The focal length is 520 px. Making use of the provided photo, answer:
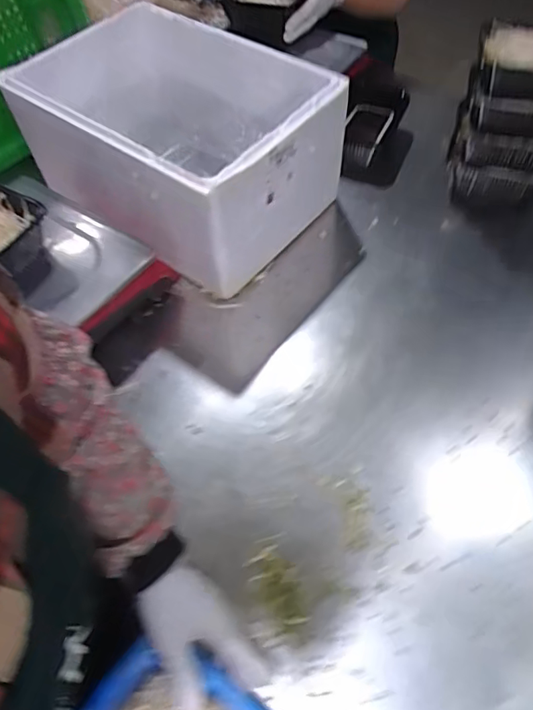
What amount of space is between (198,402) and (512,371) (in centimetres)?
46.6

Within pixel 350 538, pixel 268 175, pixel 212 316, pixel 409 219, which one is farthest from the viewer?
pixel 409 219

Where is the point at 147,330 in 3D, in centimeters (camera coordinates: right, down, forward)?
(-17.9, -3.6, 78.9)

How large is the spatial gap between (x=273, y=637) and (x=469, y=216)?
0.753m

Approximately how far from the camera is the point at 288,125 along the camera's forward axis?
71.8cm

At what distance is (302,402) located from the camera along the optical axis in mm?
733

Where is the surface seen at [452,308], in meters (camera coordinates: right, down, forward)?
(0.303, -0.075, 0.840)

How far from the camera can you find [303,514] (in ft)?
2.126

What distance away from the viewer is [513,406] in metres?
0.729

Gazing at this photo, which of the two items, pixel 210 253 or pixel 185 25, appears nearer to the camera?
pixel 210 253

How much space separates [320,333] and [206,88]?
0.474 metres

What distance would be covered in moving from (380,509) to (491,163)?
24.87 inches

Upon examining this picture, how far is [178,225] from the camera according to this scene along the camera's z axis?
748 millimetres

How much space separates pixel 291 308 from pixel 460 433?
31.9 centimetres

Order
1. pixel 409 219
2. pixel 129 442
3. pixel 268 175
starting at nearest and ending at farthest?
1. pixel 129 442
2. pixel 268 175
3. pixel 409 219

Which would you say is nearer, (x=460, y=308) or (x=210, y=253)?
(x=210, y=253)

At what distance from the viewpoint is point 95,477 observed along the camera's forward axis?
18.36 inches

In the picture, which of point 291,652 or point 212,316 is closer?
point 291,652

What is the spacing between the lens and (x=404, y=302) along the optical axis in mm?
852

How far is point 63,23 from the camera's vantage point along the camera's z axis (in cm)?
90.0

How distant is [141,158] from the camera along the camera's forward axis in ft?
2.272

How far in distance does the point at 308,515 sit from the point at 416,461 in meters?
0.161

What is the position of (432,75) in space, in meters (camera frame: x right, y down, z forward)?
(0.380, -0.641, 1.192)
